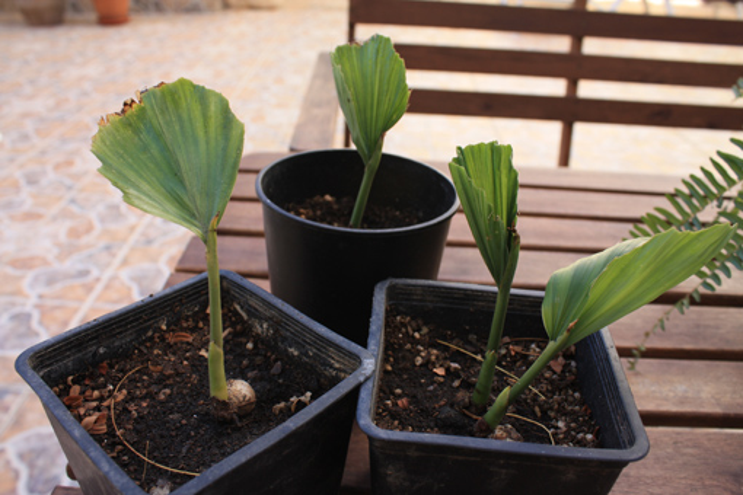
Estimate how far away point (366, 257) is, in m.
0.655
